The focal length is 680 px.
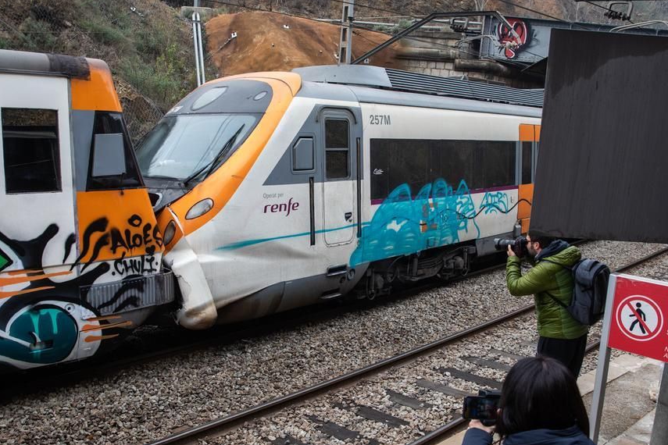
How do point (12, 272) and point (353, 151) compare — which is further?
point (353, 151)

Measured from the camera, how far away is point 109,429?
5.70 m

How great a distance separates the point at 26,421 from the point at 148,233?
2.01 meters

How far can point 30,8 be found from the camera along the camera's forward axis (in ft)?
61.0

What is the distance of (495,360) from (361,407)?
2.26 m

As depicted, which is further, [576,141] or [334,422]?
[334,422]

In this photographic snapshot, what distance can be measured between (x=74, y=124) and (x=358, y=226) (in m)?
4.06

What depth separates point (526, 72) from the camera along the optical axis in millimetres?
29229

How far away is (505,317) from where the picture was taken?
9.51m

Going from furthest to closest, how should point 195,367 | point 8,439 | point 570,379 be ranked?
point 195,367, point 8,439, point 570,379

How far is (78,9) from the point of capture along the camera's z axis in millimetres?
19849

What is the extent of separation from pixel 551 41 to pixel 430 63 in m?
25.8

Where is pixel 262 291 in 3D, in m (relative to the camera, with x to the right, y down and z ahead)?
(-0.84, 0.81, 7.84)

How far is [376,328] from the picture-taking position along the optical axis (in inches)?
352

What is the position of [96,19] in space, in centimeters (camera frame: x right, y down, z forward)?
(-708, -606, 2021)

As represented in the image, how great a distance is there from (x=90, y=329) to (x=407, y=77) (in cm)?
637

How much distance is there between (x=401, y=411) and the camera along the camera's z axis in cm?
635

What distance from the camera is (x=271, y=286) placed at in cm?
793

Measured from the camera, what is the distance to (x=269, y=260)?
7863mm

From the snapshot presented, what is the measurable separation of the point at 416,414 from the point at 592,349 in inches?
128

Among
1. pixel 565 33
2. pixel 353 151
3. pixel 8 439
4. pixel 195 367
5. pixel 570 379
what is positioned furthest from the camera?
pixel 353 151

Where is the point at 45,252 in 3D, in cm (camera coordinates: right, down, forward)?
(-251, 26, 583)
